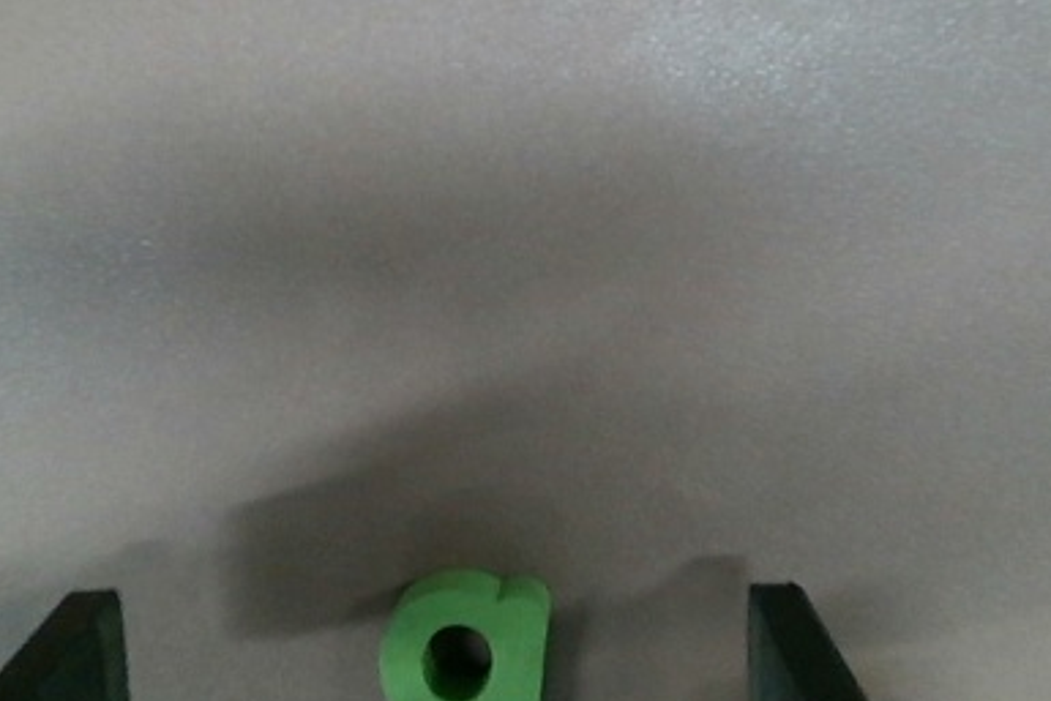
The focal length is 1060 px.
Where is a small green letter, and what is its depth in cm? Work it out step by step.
Position in the image: (462, 650)
Edge pixels: (383, 678), (541, 693)
Apparent size = sqrt((541 - 383)**2 + (693 - 678)**2) = 159 px
True size ~ 2.4 cm
Depth = focal length * true size / apparent size = 1060 * 2.4 / 159 = 16.0 cm
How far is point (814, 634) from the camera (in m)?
0.131
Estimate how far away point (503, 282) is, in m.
0.156
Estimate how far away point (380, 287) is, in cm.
15.7
